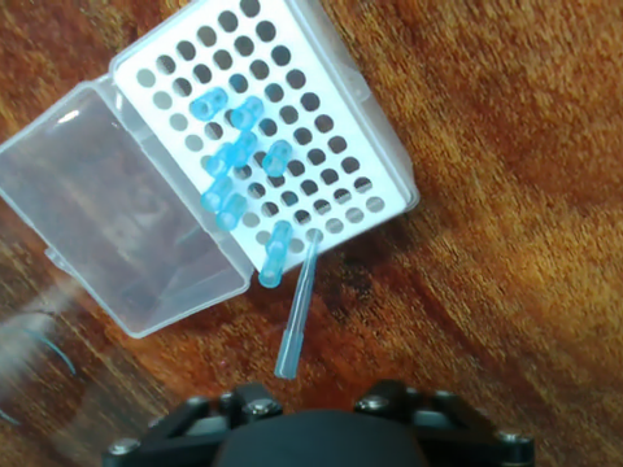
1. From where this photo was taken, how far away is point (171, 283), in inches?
13.6
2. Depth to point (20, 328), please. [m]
0.384
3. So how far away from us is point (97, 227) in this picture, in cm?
33.7
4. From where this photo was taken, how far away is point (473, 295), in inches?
13.0
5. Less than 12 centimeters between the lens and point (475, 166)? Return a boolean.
False
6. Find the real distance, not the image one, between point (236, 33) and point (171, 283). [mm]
169
